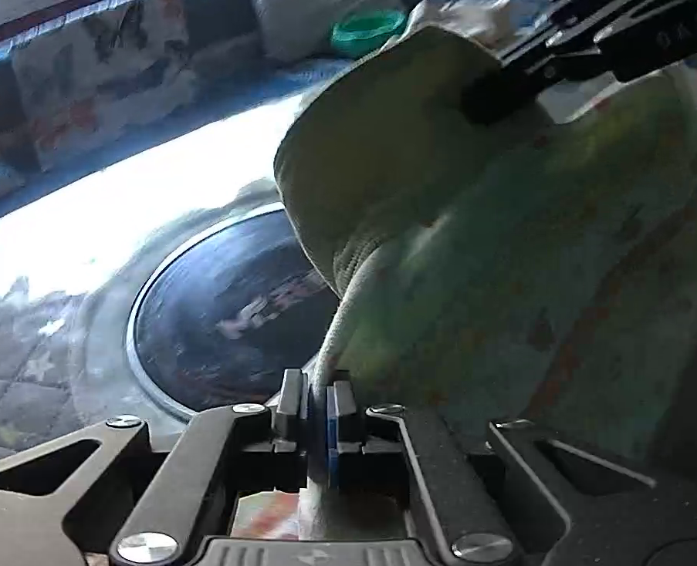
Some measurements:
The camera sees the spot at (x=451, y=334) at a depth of 17 centimeters.
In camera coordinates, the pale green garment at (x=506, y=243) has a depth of 18 centimeters.
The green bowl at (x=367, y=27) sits 189 centimeters from the camera.
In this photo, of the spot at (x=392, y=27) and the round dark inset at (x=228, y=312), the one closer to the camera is the round dark inset at (x=228, y=312).
